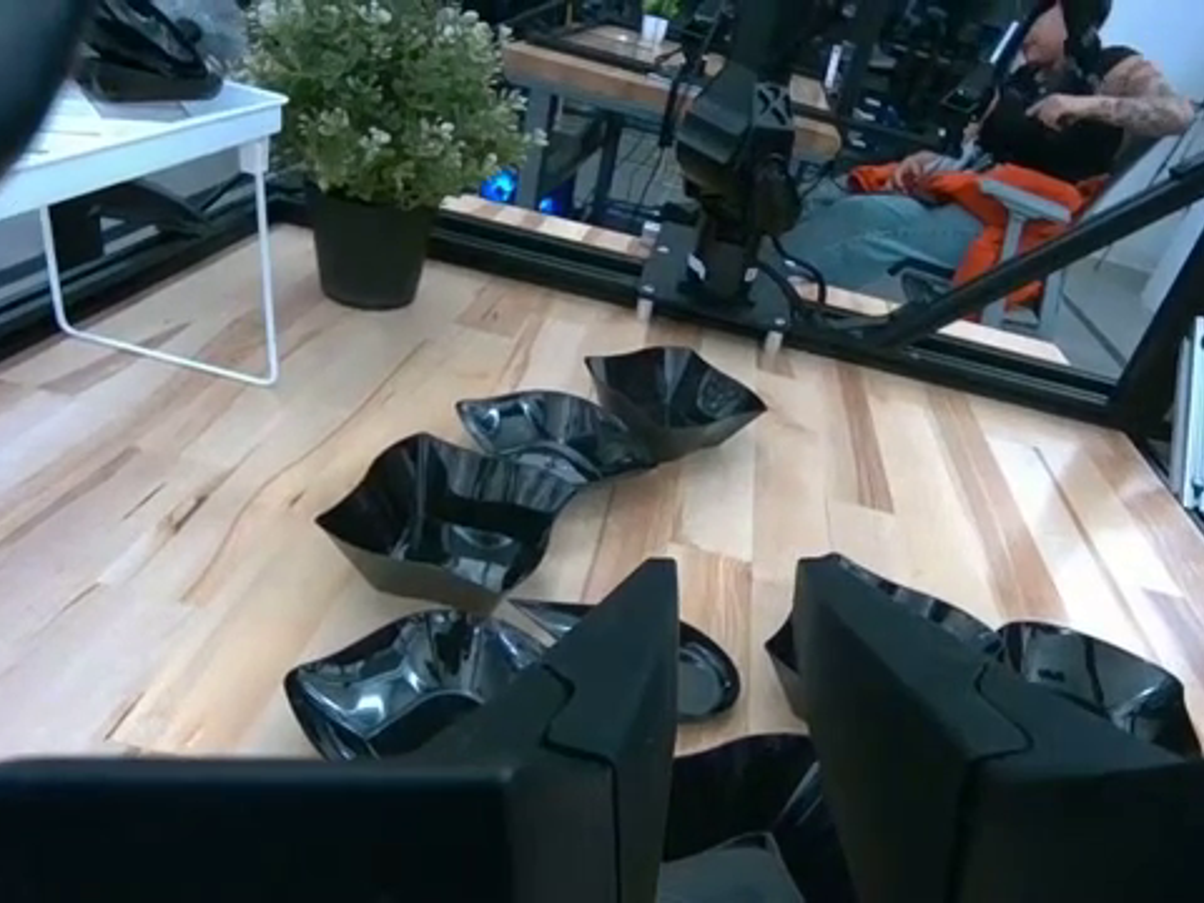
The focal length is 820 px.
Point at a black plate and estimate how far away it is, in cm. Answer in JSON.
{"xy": [442, 522], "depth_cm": 38.2}
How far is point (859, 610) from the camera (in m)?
0.09
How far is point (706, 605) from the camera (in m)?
0.38
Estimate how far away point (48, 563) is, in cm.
31.8
